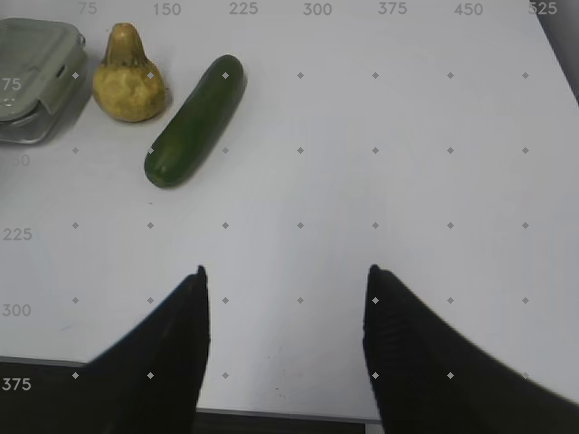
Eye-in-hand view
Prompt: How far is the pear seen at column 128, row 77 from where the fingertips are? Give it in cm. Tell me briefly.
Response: Something like 35.8 centimeters.

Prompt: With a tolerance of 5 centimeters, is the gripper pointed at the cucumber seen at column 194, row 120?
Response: no

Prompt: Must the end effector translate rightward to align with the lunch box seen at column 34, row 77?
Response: no

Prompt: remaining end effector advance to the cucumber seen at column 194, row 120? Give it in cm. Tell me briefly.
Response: Roughly 30.6 centimeters ahead of the tips.

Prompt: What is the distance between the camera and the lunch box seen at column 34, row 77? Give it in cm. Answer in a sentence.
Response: The depth is 40.9 centimeters.

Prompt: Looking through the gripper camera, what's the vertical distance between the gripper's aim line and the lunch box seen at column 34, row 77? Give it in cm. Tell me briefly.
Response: A correction of 0.7 centimeters up.

